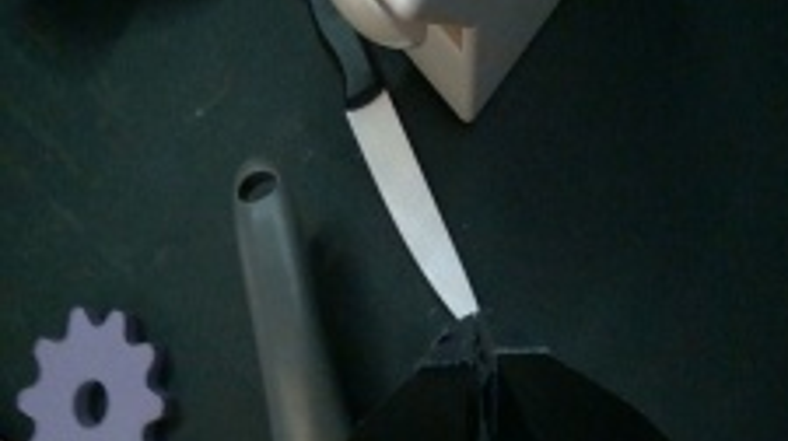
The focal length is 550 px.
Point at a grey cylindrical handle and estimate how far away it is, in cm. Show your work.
Location: (309, 421)
Edges: (258, 349), (320, 340)
Size in pixels = √((320 - 258)² + (349 - 340)²) = 63 px
True size ≈ 2.0 cm
Distance = focal length × true size / size in pixels = 550 × 2.0 / 63 = 17.5 cm
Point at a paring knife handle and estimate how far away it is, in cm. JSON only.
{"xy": [362, 78], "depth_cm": 20.5}
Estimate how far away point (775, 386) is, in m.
0.191
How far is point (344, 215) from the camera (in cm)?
20.4
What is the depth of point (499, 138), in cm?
20.4
